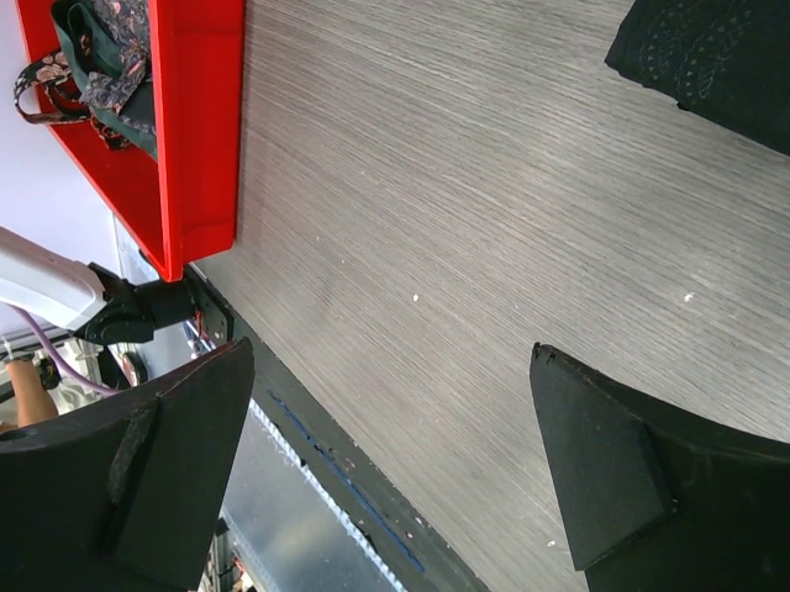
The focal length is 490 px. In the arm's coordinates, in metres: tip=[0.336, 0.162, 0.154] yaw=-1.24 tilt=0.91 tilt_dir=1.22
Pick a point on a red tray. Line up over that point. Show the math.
Red tray: pixel (177, 204)
Where the gripper would land: (587, 263)
Error right in the picture ≈ -0.343 m
Error up in the picture ≈ -0.006 m, ignoring height (the point only appears above the landing spot because of the viewpoint)
Picture right, in the arm's axes = (cos(yaw), sin(yaw)) = (cos(-1.24), sin(-1.24)) = (0.325, -0.946)
Picture up, in the arm's axes = (-sin(yaw), cos(yaw)) = (0.946, 0.325)
Move = error right * picture right + error up * picture up = -0.343 * (0.325, -0.946) + (-0.006) * (0.946, 0.325) = (-0.117, 0.323) m
Target = tip + move = (0.336, 0.162) + (-0.117, 0.323) = (0.219, 0.485) m
Distance to move = sqrt((-0.117)^2 + 0.323^2) = 0.344 m
Lined up to begin with (within 0.02 m)? 0.344 >= 0.02, so no
